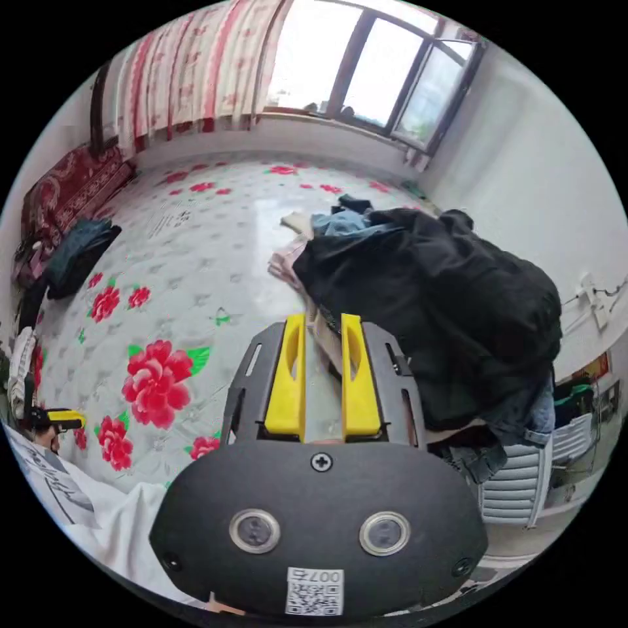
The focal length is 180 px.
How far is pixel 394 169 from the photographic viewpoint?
4.795ft

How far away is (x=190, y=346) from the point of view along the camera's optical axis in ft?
1.327

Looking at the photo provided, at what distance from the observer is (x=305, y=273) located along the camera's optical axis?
1.716 feet

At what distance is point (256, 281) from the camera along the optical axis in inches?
21.32

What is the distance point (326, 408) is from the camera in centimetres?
40.1

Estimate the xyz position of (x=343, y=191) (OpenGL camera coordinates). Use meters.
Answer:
(0.209, 0.844, -1.042)

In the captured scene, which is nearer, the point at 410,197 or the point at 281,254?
the point at 281,254

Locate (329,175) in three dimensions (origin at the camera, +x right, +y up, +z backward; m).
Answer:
(0.133, 1.118, -1.176)

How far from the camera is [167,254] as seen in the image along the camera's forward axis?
538mm

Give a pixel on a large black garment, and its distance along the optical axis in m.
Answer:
[445,307], 0.263 m

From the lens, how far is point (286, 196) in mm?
862

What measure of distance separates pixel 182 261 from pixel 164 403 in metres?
0.462

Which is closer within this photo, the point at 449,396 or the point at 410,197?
the point at 449,396

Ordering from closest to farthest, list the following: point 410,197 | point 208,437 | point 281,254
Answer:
point 208,437 < point 281,254 < point 410,197

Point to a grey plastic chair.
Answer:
[523, 477]

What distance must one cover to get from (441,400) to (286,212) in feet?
2.911

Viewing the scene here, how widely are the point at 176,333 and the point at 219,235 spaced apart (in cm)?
42.1

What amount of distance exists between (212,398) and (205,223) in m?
0.701

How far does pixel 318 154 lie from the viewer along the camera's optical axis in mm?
1311

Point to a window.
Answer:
(366, 72)
